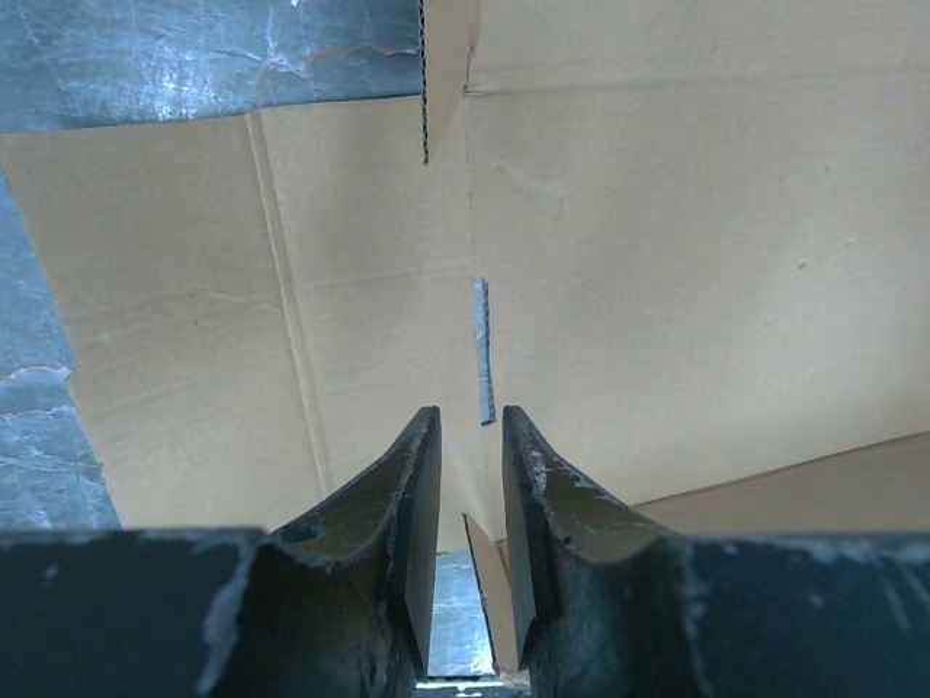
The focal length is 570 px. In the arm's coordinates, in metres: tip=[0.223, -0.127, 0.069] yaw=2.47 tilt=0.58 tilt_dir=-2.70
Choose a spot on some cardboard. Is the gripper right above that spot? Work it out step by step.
Cardboard: at (679, 188)
Going straight down, the gripper lands at: (419, 343)
Gap right in the image: about 0.098 m
Gap up in the image: about 0.052 m
Image right, in the arm's axes = (cos(yaw), sin(yaw)) = (cos(2.47), sin(2.47)) = (-0.783, 0.622)
Image up, in the arm's axes = (-sin(yaw), cos(yaw)) = (-0.622, -0.783)
Move = gap right * image right + gap up * image up = 0.098 * (-0.783, 0.622) + 0.052 * (-0.622, -0.783) = (-0.109, 0.020) m
Target = tip + move = (0.223, -0.127) + (-0.109, 0.020) = (0.114, -0.107) m
Distance to move = sqrt((-0.109)^2 + 0.020^2) = 0.111 m
Lined up (within 0.02 m)? 0.111 >= 0.02, so no
